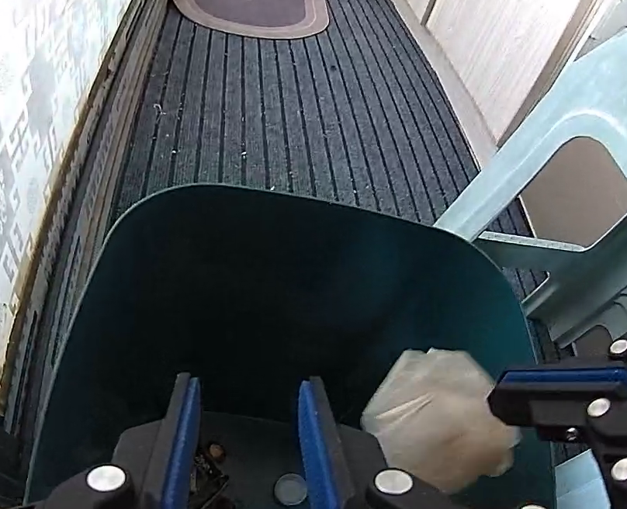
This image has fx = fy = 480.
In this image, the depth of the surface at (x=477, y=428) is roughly 156mm.
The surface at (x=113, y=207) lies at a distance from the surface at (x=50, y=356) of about 259mm.
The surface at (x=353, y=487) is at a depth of 81mm.
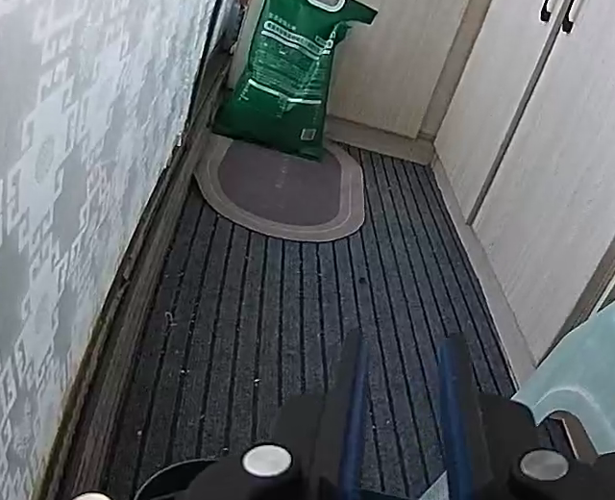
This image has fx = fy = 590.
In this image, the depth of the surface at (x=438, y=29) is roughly 1384mm.
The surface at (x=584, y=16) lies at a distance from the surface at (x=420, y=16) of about 550mm.
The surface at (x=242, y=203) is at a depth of 1154mm.
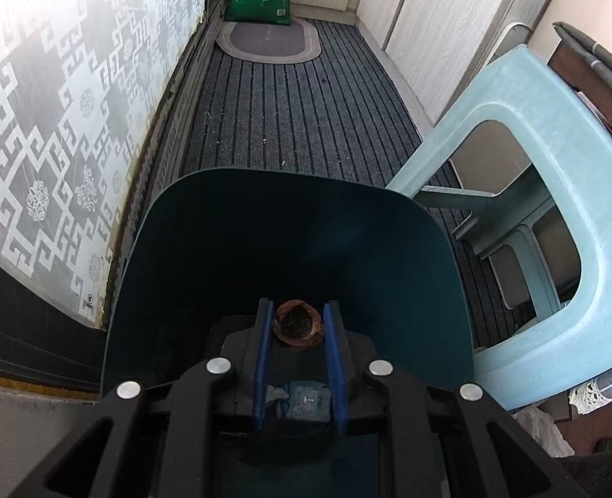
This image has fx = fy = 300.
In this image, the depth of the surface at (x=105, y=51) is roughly 199mm.
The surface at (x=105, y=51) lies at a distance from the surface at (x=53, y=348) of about 268mm.
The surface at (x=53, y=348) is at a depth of 144mm.
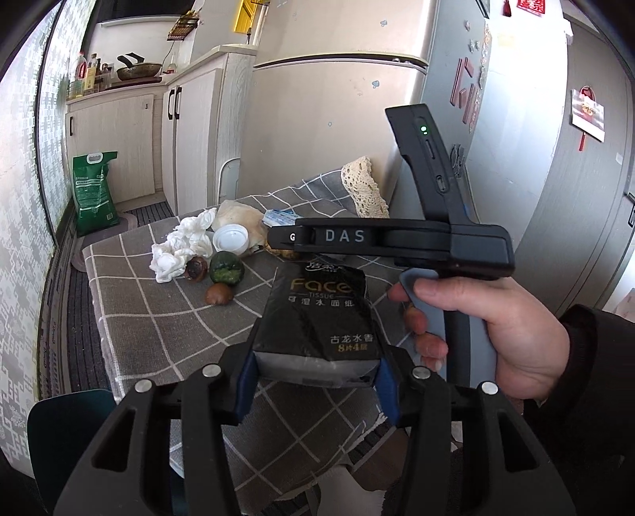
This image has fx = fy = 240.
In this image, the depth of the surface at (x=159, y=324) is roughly 121mm.
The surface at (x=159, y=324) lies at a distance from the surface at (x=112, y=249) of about 102mm.
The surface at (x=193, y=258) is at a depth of 175mm.
